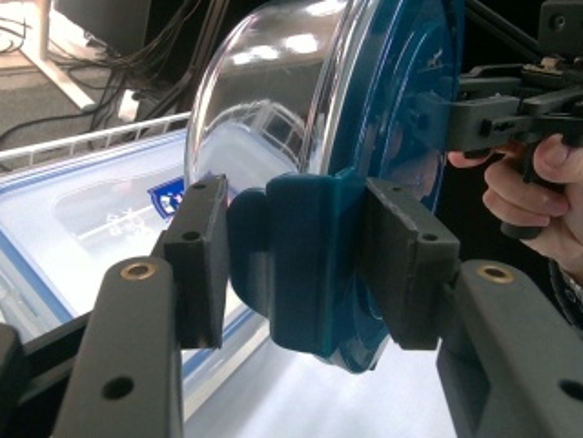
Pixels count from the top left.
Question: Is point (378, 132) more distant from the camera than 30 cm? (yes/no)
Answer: no

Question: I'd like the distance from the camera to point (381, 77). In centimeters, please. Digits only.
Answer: 11.8

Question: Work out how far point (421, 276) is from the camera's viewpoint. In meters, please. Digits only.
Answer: 0.084

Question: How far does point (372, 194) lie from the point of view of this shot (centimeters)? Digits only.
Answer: 10.5

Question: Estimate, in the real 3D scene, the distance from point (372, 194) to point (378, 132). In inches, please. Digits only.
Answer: 1.3

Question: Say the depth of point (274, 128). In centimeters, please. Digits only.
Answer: 13.6

